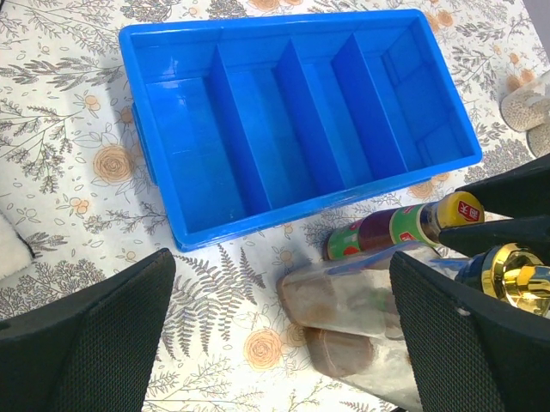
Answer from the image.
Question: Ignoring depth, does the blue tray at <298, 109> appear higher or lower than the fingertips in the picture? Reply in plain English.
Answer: In the picture, the blue tray at <298, 109> appears higher than the fingertips.

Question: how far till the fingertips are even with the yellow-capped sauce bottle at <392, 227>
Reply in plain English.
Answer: In the pointing direction, the distance still to close between the jaws and the yellow-capped sauce bottle at <392, 227> is 10.5 centimetres.

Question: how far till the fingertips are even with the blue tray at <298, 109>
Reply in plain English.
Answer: In the pointing direction, the distance still to close between the jaws and the blue tray at <298, 109> is 27.6 centimetres.

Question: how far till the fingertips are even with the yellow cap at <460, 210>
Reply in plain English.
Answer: In the pointing direction, the distance still to close between the jaws and the yellow cap at <460, 210> is 7.9 centimetres.

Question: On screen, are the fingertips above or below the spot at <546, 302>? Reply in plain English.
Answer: In the photo, the fingertips are above the spot at <546, 302>.

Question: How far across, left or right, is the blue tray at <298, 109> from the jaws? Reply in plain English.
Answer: I need to move sideways to line up with the blue tray at <298, 109>, and the move is 1.3 centimetres to the right.

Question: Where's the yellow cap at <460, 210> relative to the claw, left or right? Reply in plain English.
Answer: To line up with the yellow cap at <460, 210>, the gripper must shift right.

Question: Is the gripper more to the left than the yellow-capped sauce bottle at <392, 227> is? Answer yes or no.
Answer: yes

